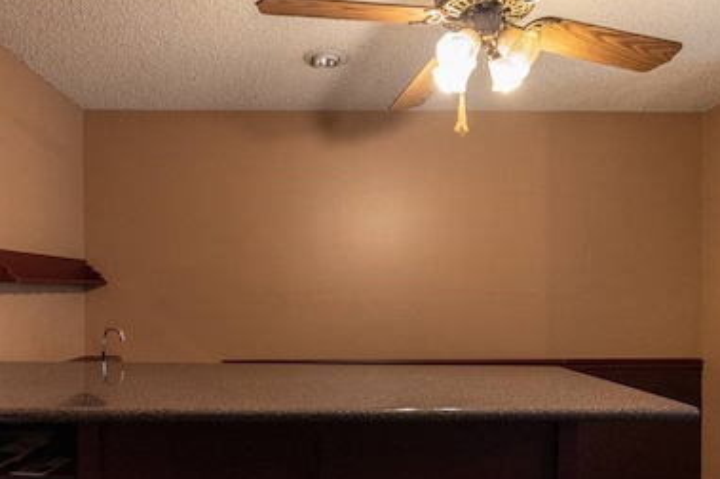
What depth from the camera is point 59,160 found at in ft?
9.45

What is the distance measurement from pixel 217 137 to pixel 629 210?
8.14 ft

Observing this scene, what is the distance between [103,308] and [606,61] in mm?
2793

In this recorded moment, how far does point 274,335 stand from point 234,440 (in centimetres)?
159

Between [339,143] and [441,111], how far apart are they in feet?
2.09

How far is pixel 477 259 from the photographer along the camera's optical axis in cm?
327

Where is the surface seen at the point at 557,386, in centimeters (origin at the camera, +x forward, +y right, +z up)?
(175, 64, -48)

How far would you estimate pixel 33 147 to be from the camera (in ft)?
8.52

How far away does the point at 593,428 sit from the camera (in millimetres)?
3152

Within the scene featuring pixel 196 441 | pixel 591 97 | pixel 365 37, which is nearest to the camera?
pixel 196 441

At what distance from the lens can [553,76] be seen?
2.86m

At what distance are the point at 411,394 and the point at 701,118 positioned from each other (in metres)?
2.84

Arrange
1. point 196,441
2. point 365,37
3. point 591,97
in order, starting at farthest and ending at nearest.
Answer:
1. point 591,97
2. point 365,37
3. point 196,441

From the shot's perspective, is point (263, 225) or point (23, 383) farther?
point (263, 225)

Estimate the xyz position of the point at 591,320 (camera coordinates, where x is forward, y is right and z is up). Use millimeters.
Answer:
(3265, 1374, -494)

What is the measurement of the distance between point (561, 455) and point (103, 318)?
2.61 metres

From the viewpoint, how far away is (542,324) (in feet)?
10.6

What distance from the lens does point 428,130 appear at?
10.9 ft

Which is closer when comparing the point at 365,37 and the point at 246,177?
the point at 365,37

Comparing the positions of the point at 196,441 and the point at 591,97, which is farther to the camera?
the point at 591,97

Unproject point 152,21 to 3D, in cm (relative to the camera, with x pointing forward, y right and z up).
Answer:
(219, -82, 84)

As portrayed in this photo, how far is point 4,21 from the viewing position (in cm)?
216

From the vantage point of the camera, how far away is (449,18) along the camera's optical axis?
5.57 feet
